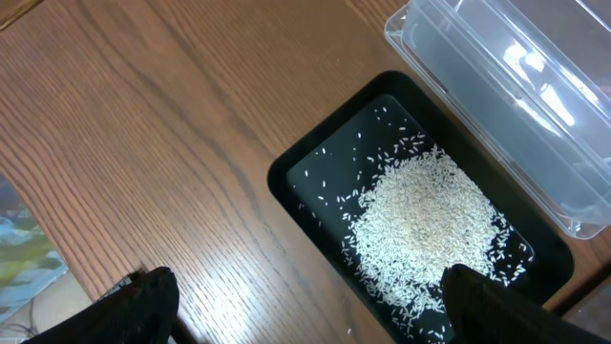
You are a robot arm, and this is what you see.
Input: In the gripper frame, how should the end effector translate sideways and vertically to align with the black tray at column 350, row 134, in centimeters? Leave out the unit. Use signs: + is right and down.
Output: [+4.9, +4.4]
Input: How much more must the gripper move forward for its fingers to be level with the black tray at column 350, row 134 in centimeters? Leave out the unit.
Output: 26.6
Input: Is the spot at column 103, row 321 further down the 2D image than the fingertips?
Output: yes
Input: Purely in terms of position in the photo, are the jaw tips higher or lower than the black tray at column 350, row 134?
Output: lower
